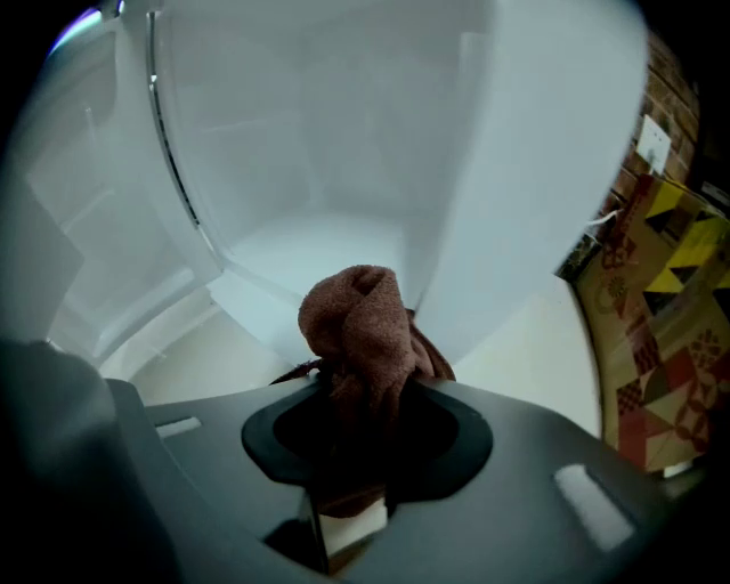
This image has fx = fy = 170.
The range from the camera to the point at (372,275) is 9.5 cm.
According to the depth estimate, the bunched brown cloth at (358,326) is 8.2 cm from the camera.
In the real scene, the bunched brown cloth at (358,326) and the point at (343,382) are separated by 3.2 cm, point to point.
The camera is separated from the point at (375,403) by 8.0 cm.
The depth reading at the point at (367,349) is 8.0 cm.
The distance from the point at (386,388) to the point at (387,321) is 3.5 cm.
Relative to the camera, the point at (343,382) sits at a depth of 8.3 cm.
